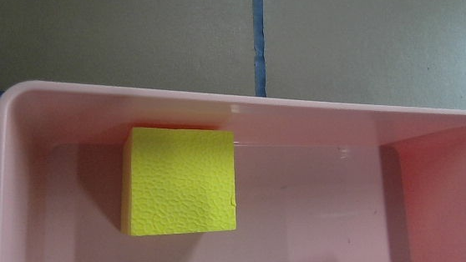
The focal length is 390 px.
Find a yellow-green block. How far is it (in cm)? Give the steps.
Position in the image: (179, 180)
Edges: (178, 128), (178, 234)
Size in pixels = 234 − 128 = 106 px
Actual size ≈ 6.2 cm
Depth = focal length × actual size / size in pixels = 390 × 6.2 / 106 = 22.8 cm
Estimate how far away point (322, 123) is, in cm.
26.8
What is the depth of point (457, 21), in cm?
46.3
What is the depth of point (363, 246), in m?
0.346
